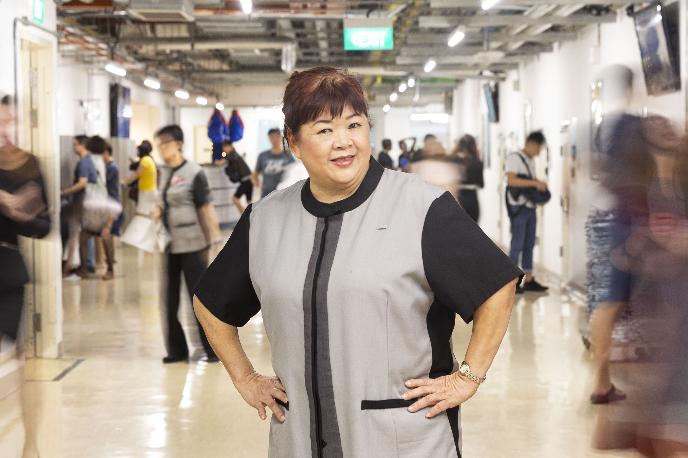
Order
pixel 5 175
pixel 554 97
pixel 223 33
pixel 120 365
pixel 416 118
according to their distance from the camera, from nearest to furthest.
1. pixel 5 175
2. pixel 120 365
3. pixel 554 97
4. pixel 223 33
5. pixel 416 118

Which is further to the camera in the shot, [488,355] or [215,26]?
[215,26]

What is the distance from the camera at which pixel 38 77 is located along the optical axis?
6128 mm

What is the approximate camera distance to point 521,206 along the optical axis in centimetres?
867

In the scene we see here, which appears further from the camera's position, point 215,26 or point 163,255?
point 215,26

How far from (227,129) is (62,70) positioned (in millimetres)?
4236

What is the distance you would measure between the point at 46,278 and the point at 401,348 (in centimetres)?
479

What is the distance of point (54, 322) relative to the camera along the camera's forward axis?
586 centimetres

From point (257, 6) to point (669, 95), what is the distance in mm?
5232

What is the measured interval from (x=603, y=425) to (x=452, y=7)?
6.52 meters

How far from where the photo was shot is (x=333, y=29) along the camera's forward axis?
1322 cm

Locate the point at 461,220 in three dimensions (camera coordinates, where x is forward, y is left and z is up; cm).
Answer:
(168, -25, 2)

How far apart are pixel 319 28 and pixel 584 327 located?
23.7ft

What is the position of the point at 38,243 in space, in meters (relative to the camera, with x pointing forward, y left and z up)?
(5.87, 2.29, -0.11)

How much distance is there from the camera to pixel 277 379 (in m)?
1.84

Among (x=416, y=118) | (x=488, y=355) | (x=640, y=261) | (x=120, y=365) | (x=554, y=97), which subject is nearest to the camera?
(x=488, y=355)

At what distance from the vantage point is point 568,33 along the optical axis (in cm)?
988

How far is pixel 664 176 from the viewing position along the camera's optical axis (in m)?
2.79

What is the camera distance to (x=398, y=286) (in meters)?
1.63

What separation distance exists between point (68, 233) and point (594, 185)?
25.1 ft

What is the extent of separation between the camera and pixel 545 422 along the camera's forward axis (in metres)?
4.38

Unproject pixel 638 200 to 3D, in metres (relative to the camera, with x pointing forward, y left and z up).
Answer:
(2.86, -1.08, 0.10)

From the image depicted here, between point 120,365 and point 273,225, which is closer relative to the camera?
point 273,225
